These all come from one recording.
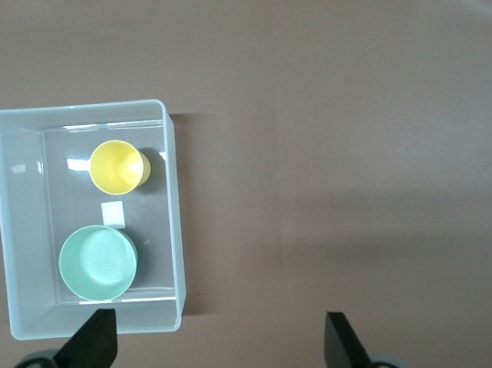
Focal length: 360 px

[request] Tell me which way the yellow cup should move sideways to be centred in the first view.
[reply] Right.
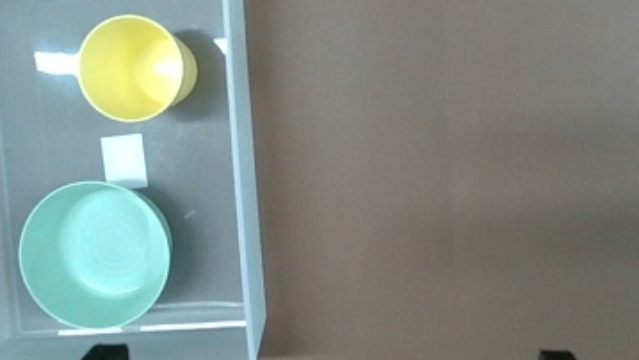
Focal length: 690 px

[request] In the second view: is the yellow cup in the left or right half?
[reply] Left.
